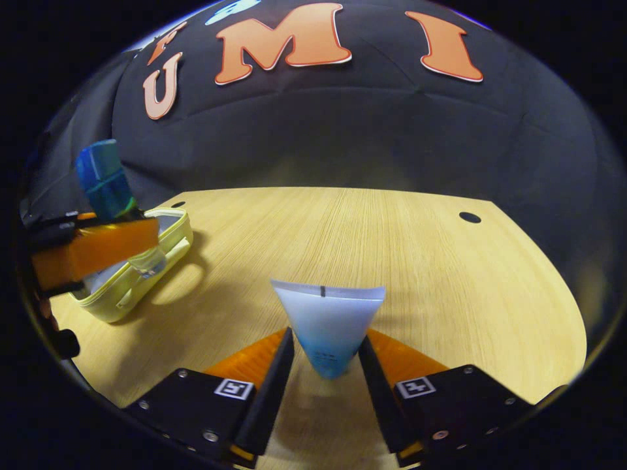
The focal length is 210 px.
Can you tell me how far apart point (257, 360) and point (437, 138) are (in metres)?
0.54

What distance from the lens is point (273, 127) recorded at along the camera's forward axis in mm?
454

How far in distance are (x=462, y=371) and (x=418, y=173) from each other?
50.0 centimetres

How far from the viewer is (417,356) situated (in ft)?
0.30

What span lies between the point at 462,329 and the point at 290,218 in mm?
366

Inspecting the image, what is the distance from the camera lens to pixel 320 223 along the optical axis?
1.296 feet

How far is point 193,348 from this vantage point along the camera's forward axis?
0.18 m

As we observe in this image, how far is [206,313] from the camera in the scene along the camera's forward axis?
0.23 metres

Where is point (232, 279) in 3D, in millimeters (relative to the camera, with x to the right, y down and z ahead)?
(-119, 72, 282)

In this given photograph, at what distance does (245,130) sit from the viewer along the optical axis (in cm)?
47.1

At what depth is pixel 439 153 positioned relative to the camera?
1.297ft

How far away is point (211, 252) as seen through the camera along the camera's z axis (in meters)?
0.34

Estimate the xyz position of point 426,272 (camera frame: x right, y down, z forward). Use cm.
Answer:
(15.8, 5.9, 25.8)

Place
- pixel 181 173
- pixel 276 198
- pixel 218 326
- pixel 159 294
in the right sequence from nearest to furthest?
pixel 218 326, pixel 159 294, pixel 276 198, pixel 181 173

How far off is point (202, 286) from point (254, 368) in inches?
8.75

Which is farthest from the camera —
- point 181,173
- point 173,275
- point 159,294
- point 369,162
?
point 181,173

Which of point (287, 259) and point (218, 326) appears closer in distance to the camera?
point (218, 326)

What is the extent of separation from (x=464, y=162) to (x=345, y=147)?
30.2 centimetres

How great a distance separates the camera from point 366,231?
1.183 ft

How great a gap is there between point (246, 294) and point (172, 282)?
0.477ft

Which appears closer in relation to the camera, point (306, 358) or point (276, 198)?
point (306, 358)

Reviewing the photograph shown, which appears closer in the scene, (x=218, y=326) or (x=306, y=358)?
(x=306, y=358)

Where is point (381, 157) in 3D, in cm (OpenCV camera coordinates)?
(15.9, -21.1, 45.1)
